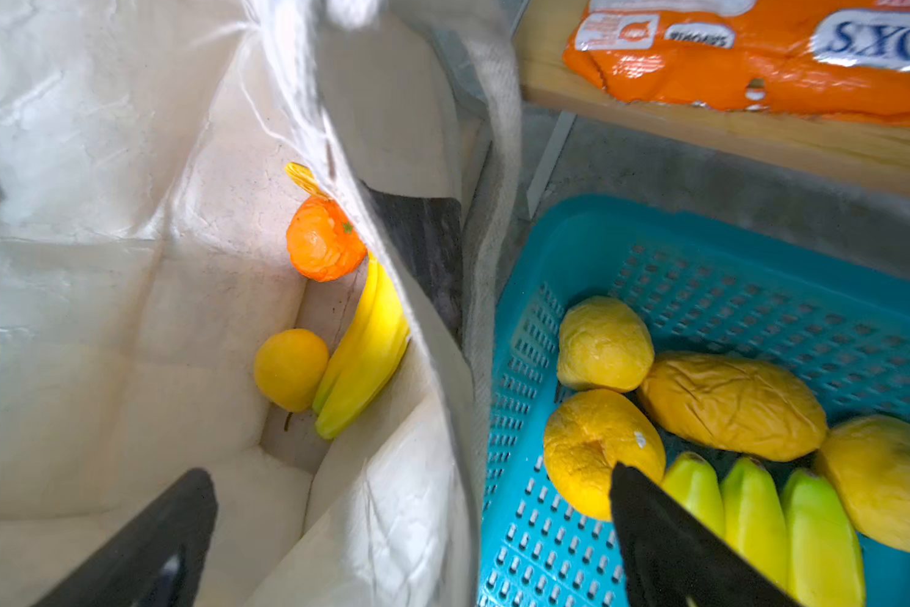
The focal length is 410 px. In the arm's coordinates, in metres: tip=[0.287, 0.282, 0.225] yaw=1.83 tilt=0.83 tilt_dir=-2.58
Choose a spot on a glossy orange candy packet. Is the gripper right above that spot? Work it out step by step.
Glossy orange candy packet: pixel (745, 65)
Where the gripper would land: (487, 433)
Error right in the picture: about 0.112 m
Error up in the picture: about 0.123 m
Picture right, in the arm's axes = (cos(yaw), sin(yaw)) = (cos(1.83), sin(1.83)) = (-0.256, 0.967)
Picture up, in the arm's axes = (-sin(yaw), cos(yaw)) = (-0.967, -0.256)
Move = error right * picture right + error up * picture up = 0.112 * (-0.256, 0.967) + 0.123 * (-0.967, -0.256) = (-0.148, 0.077) m
Goal = tip + move = (0.287, 0.282) + (-0.148, 0.077) = (0.139, 0.359) m
Length of the move = sqrt((-0.148)^2 + 0.077^2) = 0.167 m
Lined up (within 0.02 m)? 0.167 >= 0.02, so no
